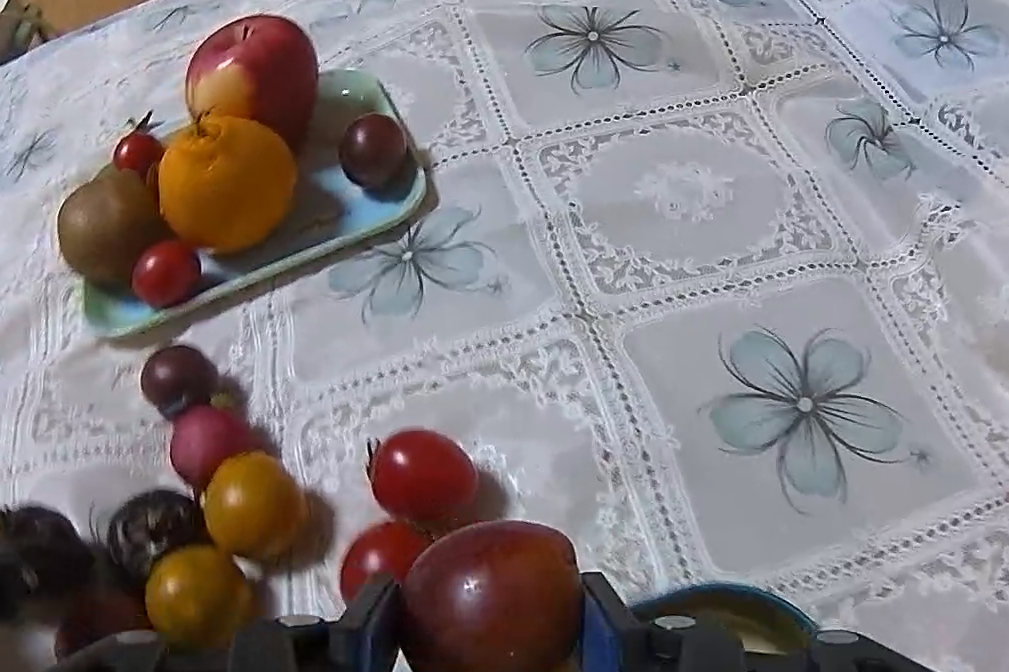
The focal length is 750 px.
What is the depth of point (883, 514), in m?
0.239
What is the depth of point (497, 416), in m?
0.279
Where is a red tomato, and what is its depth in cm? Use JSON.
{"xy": [386, 548], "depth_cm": 22.8}
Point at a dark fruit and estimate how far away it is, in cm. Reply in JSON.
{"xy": [492, 598], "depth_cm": 12.6}
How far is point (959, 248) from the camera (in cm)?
26.6
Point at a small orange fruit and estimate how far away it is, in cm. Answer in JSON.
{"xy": [225, 178], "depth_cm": 31.3}
